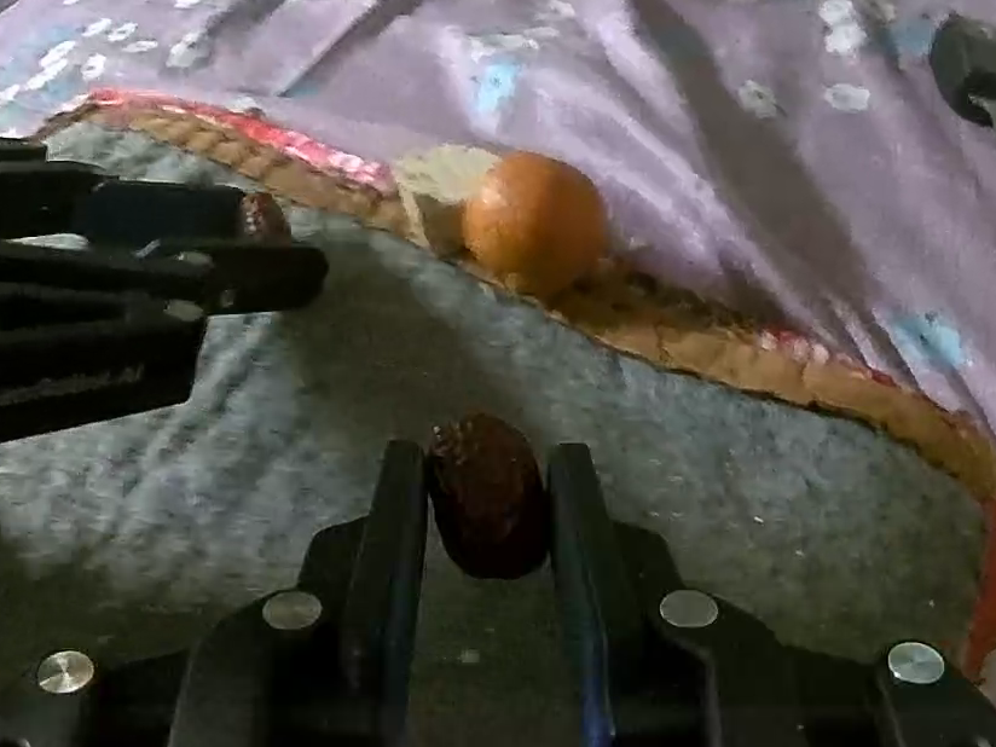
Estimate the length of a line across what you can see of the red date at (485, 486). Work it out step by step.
True size ~ 2.8 cm
Endpoints: (467, 416), (509, 579)
Size in pixels = sqrt((509 - 467)**2 + (579 - 416)**2) = 168 px
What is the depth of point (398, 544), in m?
0.10
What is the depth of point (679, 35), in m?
0.29
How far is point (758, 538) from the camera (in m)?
0.14
